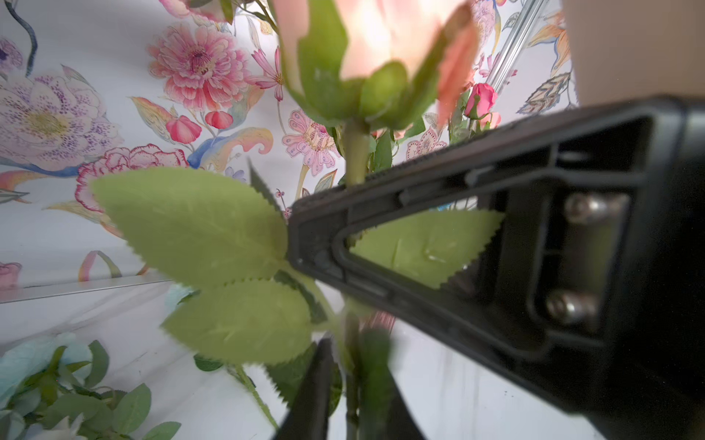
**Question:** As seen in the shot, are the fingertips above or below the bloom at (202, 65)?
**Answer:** below

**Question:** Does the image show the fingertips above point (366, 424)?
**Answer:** yes

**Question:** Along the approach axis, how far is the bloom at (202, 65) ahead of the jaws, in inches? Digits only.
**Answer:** 13.4

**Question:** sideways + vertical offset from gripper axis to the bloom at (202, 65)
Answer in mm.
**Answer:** left by 208, up by 108

